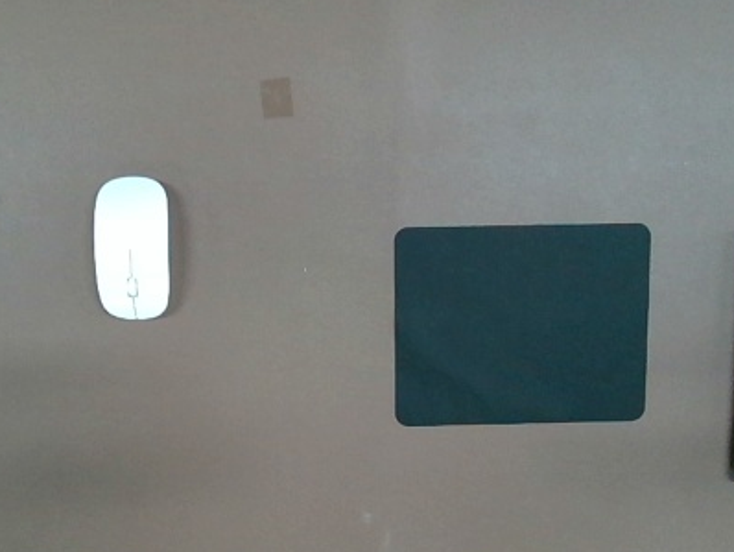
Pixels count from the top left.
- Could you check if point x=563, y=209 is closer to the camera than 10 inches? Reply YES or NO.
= NO
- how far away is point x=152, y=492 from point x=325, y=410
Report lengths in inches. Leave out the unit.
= 6.4
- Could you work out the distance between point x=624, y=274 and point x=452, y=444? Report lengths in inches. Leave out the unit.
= 7.7
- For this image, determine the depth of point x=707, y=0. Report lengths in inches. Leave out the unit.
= 23.4
